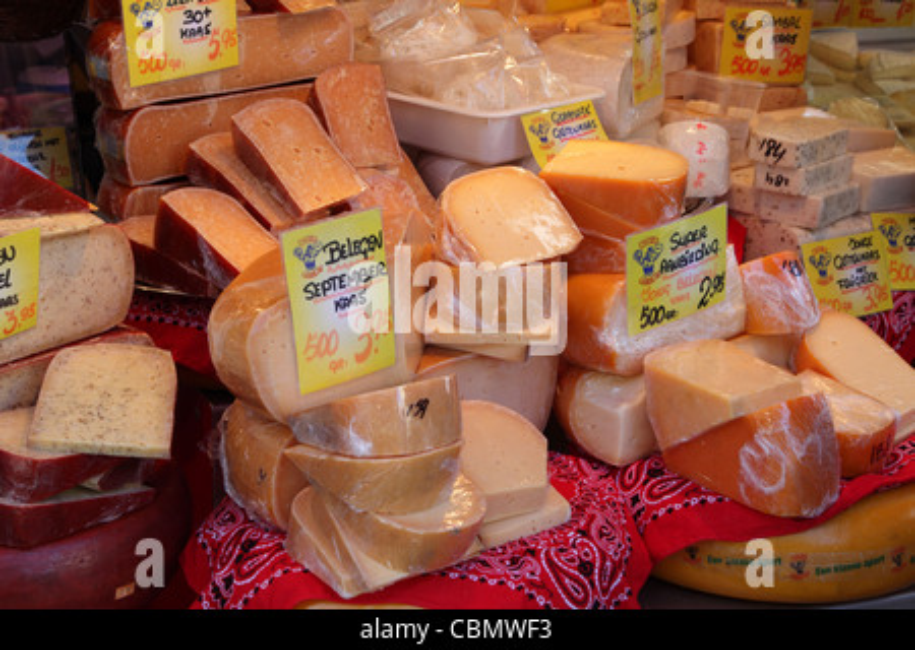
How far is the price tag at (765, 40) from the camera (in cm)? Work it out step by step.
Opposite edges: (720, 45), (809, 45)
Actual span ~ 26.0 cm
Apparent span = 809 - 720 = 89 px
Focal length ~ 1060 px
Depth = focal length * actual span / apparent span = 1060 * 26.0 / 89 = 309.7 cm
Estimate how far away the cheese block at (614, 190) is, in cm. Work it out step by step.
Opposite edges: (540, 176), (687, 182)
Actual span ~ 28.8 cm
Apparent span = sqrt((687 - 540)**2 + (182 - 176)**2) = 147 px
Depth = focal length * actual span / apparent span = 1060 * 28.8 / 147 = 207.7 cm
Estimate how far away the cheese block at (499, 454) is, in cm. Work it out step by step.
Opposite edges: (490, 402), (490, 523)
Actual span ~ 21.3 cm
Apparent span = 523 - 402 = 121 px
Depth = focal length * actual span / apparent span = 1060 * 21.3 / 121 = 186.6 cm
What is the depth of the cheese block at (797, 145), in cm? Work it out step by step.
Opposite edges: (748, 142), (848, 142)
Actual span ~ 25.2 cm
Apparent span = 848 - 748 = 100 px
Depth = focal length * actual span / apparent span = 1060 * 25.2 / 100 = 267.1 cm
